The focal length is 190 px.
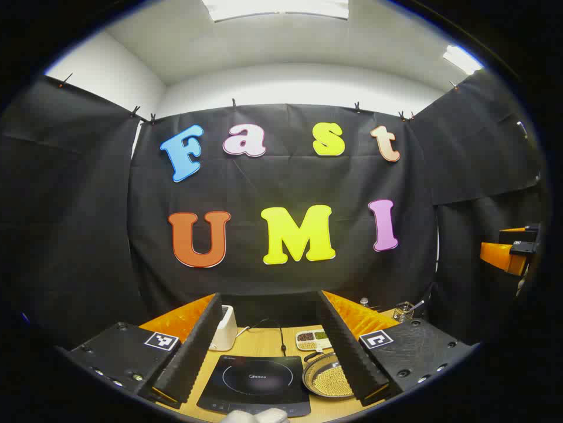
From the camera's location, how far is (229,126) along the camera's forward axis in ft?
2.95

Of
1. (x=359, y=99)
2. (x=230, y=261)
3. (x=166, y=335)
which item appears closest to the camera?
(x=166, y=335)

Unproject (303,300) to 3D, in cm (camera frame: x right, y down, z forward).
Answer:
(10.7, 47.0, 78.4)

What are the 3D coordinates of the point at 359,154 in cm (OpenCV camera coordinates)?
(43.1, -35.7, 93.0)

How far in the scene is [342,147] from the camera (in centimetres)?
93.0

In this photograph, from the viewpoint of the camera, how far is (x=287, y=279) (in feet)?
2.63

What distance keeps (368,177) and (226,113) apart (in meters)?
0.88

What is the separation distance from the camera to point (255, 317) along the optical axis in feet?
2.46

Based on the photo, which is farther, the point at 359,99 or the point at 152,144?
the point at 359,99

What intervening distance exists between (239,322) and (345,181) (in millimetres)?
945

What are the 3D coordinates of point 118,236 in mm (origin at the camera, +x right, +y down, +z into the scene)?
(-780, 133, 638)

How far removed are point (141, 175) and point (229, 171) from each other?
52.3cm

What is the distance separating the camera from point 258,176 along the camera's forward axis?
867 mm

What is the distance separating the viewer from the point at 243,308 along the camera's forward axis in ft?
2.47

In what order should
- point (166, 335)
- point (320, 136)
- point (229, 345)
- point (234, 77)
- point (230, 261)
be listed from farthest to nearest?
1. point (234, 77)
2. point (320, 136)
3. point (230, 261)
4. point (229, 345)
5. point (166, 335)

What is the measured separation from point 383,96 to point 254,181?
4.375 ft

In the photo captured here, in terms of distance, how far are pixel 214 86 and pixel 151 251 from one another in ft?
5.15

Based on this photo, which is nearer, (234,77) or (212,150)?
(212,150)

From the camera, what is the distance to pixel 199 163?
854 millimetres

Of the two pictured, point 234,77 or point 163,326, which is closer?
point 163,326

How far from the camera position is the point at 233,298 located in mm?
759

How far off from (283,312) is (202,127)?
1169 millimetres

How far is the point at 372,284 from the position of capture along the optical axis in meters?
0.81
